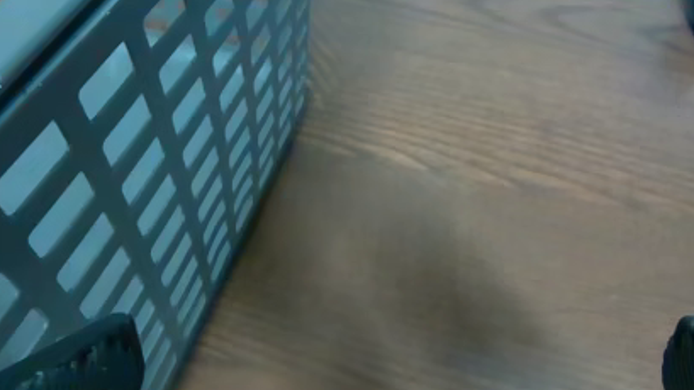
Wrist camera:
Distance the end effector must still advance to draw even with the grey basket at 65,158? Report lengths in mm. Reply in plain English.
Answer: The grey basket at 65,158 lies ahead of the gripper tips, along the gripper axis, by 67 mm.
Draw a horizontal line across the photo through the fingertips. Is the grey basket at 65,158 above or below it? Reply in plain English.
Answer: The grey basket at 65,158 appears above the fingertips in the photo.
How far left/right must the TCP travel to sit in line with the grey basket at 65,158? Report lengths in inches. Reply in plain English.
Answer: The lateral offset of the grey basket at 65,158 from the gripper fingertips is 3.7 in left.
